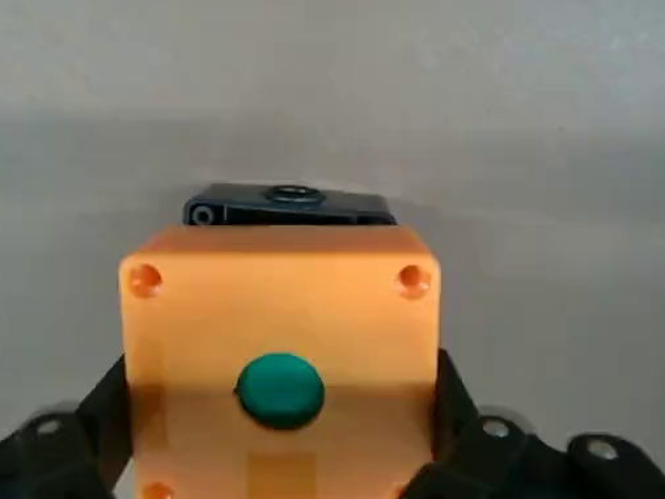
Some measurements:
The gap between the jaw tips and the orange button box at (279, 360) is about 3 cm.
